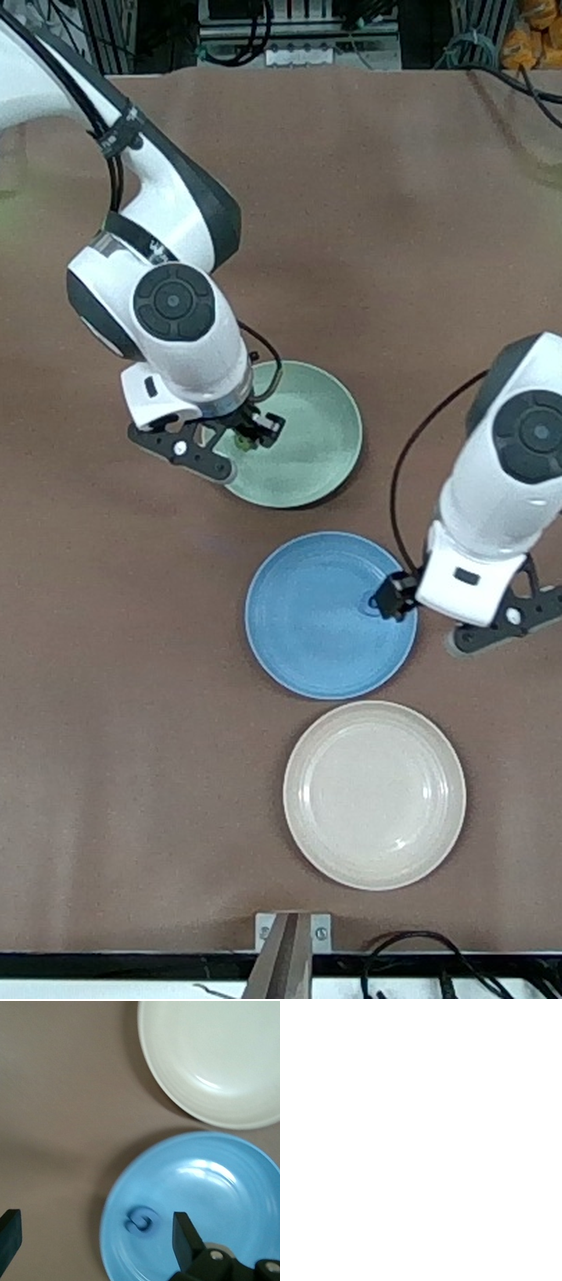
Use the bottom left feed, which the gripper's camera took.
Question: You're trying to reach the blue letter seen at <140, 1221>. Move left or right?
Answer: Right.

Question: How far is the blue letter seen at <140, 1221> in front of your fingers, counting only the direction they point?
Answer: ~0.090 meters.

